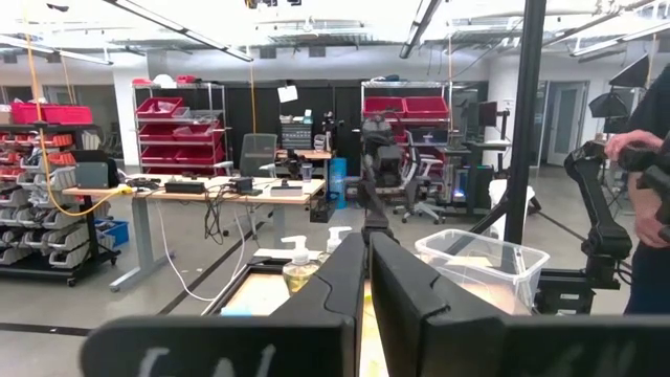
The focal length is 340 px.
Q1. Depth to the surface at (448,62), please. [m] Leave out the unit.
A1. 5.204

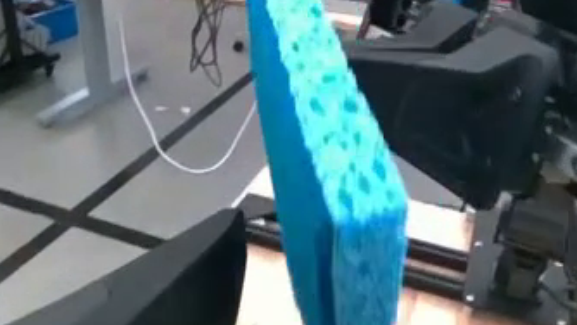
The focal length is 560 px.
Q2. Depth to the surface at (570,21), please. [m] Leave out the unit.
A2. 0.194

